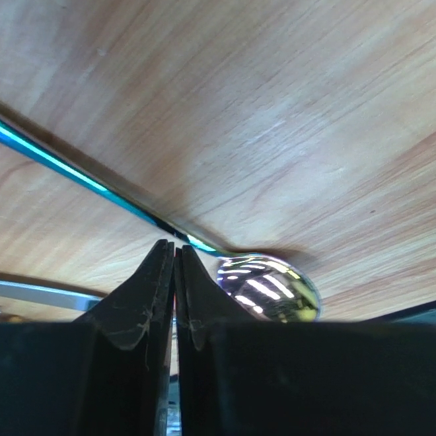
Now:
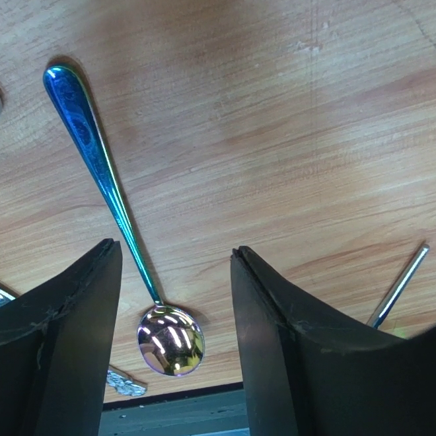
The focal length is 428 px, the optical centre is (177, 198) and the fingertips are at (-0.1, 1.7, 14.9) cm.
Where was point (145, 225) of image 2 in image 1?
[115, 167]
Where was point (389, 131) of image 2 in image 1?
out of view
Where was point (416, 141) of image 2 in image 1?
out of view
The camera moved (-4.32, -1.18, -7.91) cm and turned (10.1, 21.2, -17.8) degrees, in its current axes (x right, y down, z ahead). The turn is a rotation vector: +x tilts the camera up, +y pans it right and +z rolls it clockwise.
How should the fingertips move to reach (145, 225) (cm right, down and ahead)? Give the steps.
Match in image 1: (115, 167)
Lens distortion: small
Without the rotation = (115, 167) rotated by (-10.1, -21.2, 17.8) degrees = (-59, 196)
Parallax in x = -59 - 145 = -204 px
Pixels from centre = -59 - 177 = -236 px
Depth = (focal length * move right - pixels from centre * move ahead) / parallax = (428 * (-4.32) - (-236) * (-7.91)) / (-204) = (-1848.96 - 1866.76) / (-204) = -3715.72 / (-204) = 18.2 cm
Right of the camera = (x - centre x) * depth / focal length = (145 - 177) * 18.2 / 428 = -1.4 cm
Down from the camera = (y - centre y) * depth / focal length = (225 - 198) * 18.2 / 428 = 1.1 cm
Offset = (right, down, depth) - fingertips = (-1.4, 1.1, 18.2) - (-0.1, 1.7, 14.9) = (-1.3, -0.6, 3.3) cm
Between the fingers? no
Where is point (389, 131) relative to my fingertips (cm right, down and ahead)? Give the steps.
Match in image 1: out of view, so can't triangulate
Depth ≈ 14.5 cm
Right of the camera = (x - centre x) * depth / focal length = (389 - 177) * 14.5 / 428 = 7.2 cm
Down from the camera = (y - centre y) * depth / focal length = (131 - 198) * 14.5 / 428 = -2.3 cm
Offset = (right, down, depth) - fingertips = (7.2, -2.3, 14.5) - (-0.1, 1.7, 14.9) = (7.3, -4.0, -0.4) cm
Between the fingers? no
